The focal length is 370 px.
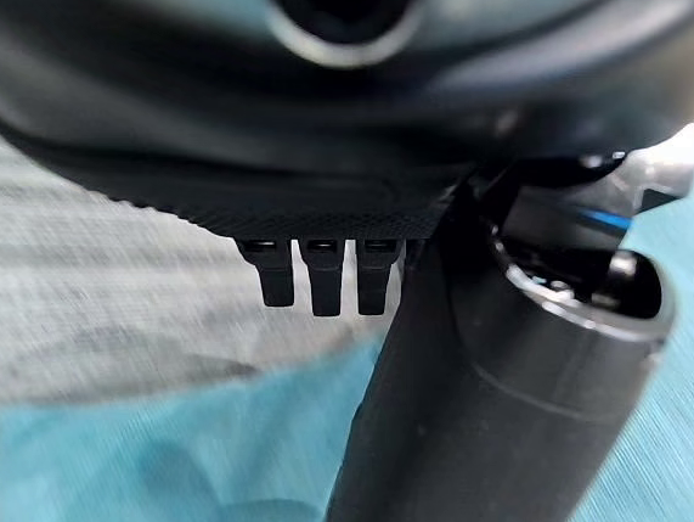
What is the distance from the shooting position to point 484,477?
0.193 feet

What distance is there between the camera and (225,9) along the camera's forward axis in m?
0.047

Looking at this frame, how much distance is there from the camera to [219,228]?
0.291 ft

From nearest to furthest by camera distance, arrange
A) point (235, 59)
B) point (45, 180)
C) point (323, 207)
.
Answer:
point (235, 59), point (323, 207), point (45, 180)

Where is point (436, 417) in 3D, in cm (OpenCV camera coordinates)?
(1.6, 2.7, 6.2)

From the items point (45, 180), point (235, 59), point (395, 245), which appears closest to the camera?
point (235, 59)

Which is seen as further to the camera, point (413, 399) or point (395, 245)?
point (395, 245)

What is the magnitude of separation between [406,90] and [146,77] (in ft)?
0.111

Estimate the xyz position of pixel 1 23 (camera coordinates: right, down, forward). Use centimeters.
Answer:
(-4.4, -3.0, 4.9)

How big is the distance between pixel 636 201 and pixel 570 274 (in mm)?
15

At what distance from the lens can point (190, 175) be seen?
0.063 m

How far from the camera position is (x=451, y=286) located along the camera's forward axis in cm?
6.1

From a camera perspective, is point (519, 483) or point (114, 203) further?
point (114, 203)

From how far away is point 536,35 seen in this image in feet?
0.150

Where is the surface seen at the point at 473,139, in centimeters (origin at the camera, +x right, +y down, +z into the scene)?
(1.9, -1.8, 5.4)

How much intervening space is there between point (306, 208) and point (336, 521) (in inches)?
2.94

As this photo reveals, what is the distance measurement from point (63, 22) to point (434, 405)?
0.076 metres

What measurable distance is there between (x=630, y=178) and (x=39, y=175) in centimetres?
28.3

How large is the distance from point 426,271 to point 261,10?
1.82 inches

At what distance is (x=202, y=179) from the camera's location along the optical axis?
0.209 feet

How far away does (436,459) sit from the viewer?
63 millimetres

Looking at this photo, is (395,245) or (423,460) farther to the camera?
(395,245)

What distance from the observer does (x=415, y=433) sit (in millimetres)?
65
